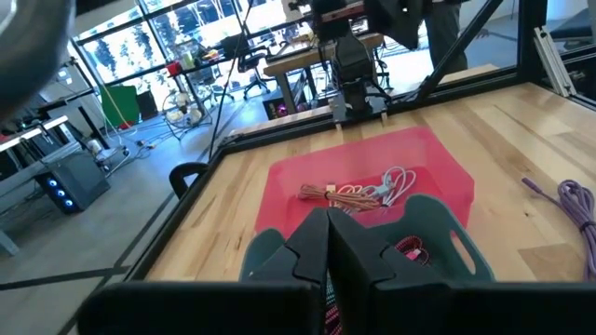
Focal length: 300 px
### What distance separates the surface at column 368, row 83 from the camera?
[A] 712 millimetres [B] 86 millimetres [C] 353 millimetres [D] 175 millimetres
A

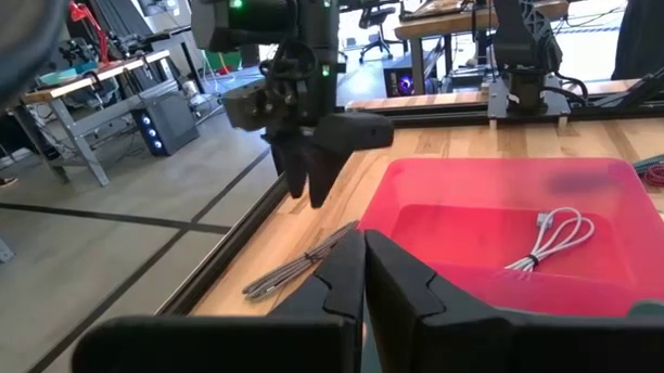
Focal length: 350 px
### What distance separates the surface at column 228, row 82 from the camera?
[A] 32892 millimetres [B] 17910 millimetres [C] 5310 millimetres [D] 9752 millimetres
C

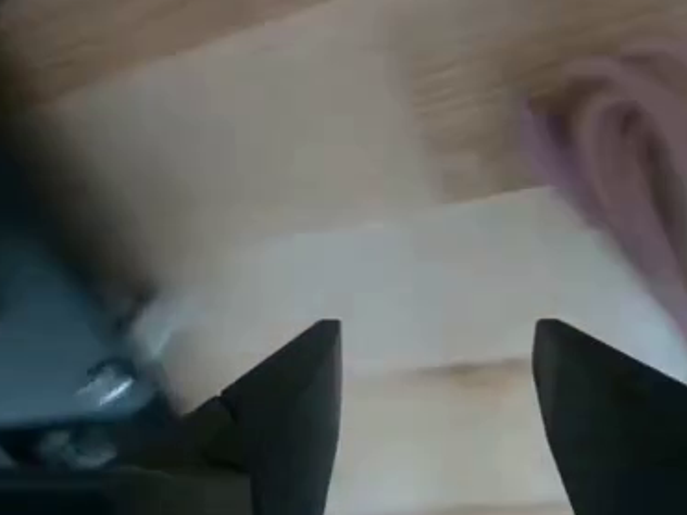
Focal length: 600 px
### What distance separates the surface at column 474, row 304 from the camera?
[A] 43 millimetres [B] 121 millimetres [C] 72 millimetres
B

